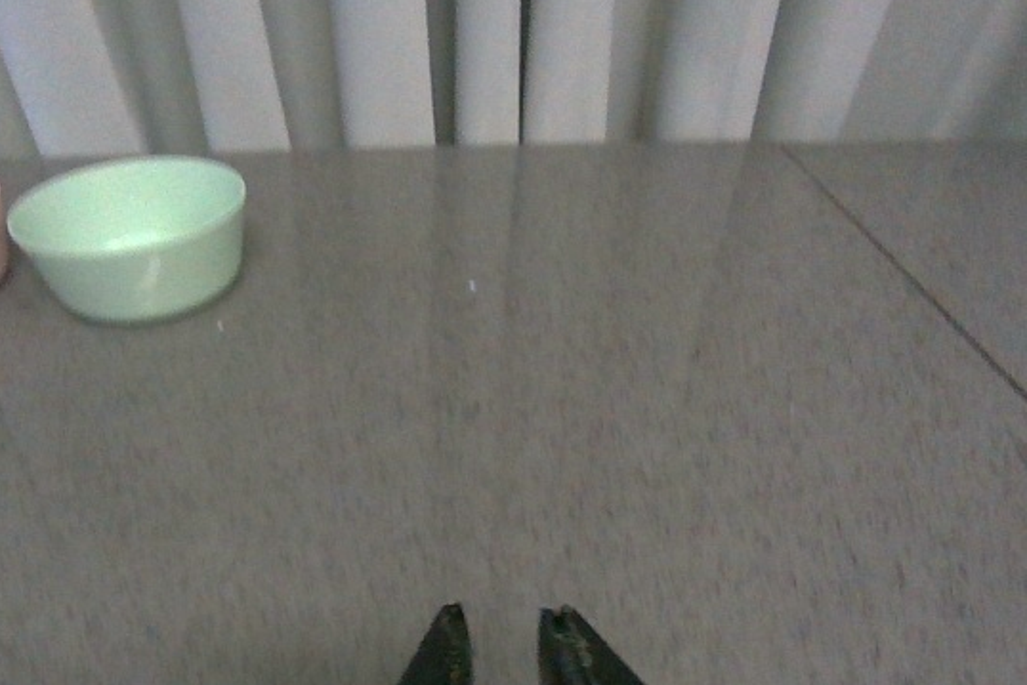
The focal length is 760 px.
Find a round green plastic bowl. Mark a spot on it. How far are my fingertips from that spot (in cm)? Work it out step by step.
Where the fingertips would meet: pixel (476, 622), depth ~ 10.0 cm
Round green plastic bowl: pixel (151, 269), depth ~ 34.9 cm
Ahead = object depth - fingertip depth = 34.9 - 10.0 = 24.9 cm
Right of the fingertips ~ -13.0 cm
Down from the fingertips ~ -10.6 cm
Straight-line distance = sqrt(ahead**2 + right**2 + down**2) = sqrt(24.9**2 + (-13.0)**2 + (-10.6)**2) = 30.0 cm
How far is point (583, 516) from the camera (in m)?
0.270
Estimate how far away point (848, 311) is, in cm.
36.9
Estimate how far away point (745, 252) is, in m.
0.416
